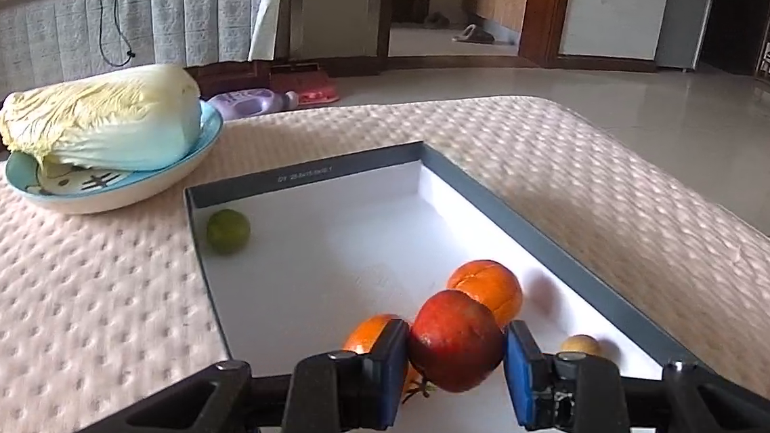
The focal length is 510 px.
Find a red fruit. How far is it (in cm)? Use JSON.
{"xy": [456, 341], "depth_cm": 13.9}
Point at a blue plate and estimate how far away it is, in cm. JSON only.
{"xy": [106, 194], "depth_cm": 28.9}
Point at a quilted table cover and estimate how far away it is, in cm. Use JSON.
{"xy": [50, 322], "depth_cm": 21.8}
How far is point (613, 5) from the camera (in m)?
2.644
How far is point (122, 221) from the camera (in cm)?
30.8
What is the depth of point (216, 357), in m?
0.227
